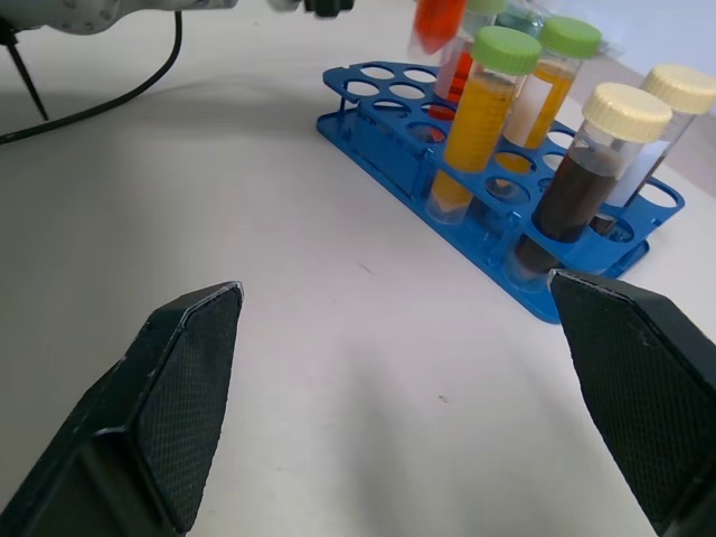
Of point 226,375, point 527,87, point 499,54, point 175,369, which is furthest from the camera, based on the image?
point 527,87

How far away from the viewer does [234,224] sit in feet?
0.870

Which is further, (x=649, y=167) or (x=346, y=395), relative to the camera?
(x=649, y=167)

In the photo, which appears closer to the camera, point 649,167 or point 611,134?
point 611,134

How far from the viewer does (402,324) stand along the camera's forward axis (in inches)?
9.27

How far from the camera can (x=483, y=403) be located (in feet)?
0.691

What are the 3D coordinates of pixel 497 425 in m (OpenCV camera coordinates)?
(0.066, 0.071, 0.203)

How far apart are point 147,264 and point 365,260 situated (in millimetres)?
120

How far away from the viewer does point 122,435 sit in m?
0.055

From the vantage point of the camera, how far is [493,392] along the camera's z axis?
0.708 ft

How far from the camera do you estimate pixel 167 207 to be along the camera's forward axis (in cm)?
26.5

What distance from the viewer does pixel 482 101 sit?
24.0cm

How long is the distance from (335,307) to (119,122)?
217 millimetres

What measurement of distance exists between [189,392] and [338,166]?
277 millimetres

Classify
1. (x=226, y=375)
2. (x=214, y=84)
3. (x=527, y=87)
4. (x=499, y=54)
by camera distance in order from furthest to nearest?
(x=214, y=84), (x=527, y=87), (x=499, y=54), (x=226, y=375)

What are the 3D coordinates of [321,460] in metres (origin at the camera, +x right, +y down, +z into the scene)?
(-0.013, 0.077, 0.180)

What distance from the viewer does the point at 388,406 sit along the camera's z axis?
20.1 centimetres

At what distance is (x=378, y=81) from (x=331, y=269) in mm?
168

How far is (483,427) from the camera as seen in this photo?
20.1cm

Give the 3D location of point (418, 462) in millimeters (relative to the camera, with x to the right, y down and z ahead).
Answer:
(27, 81, 186)

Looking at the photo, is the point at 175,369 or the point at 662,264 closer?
the point at 175,369

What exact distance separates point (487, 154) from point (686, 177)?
0.281m

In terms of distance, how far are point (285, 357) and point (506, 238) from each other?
14.2cm
